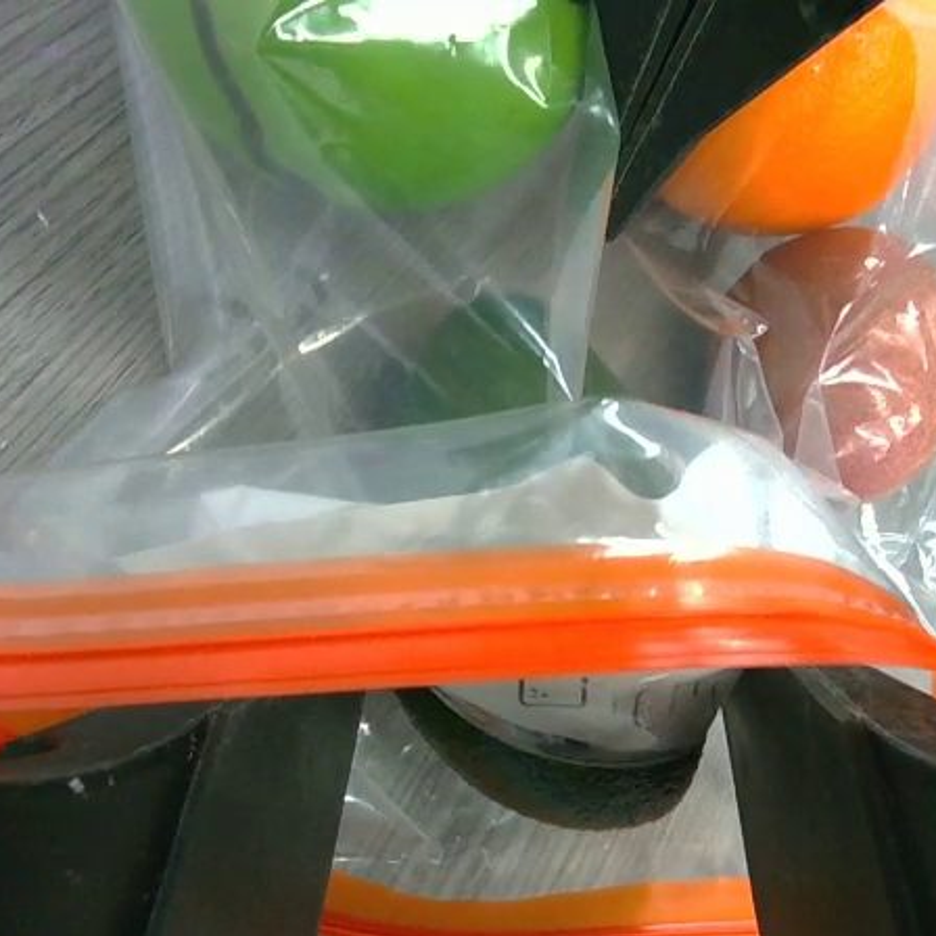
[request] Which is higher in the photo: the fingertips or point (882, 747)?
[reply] The fingertips
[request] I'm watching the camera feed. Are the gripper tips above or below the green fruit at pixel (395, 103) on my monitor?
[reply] Below
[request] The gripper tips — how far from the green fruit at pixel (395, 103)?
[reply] Approx. 8.4 centimetres
